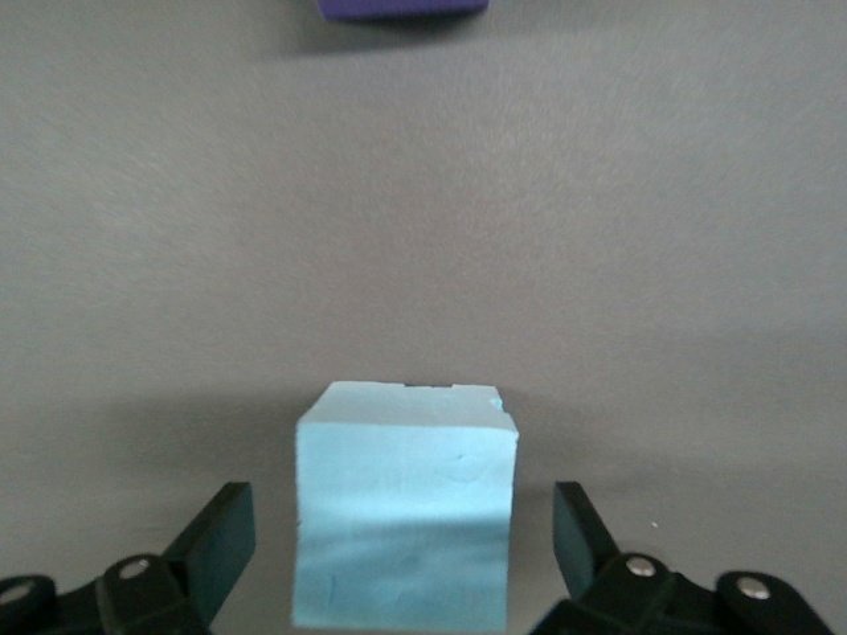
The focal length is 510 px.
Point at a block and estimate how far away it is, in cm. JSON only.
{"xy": [406, 468], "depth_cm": 14.8}
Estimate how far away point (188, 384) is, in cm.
20.6
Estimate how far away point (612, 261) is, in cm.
20.3
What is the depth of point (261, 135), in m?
0.198
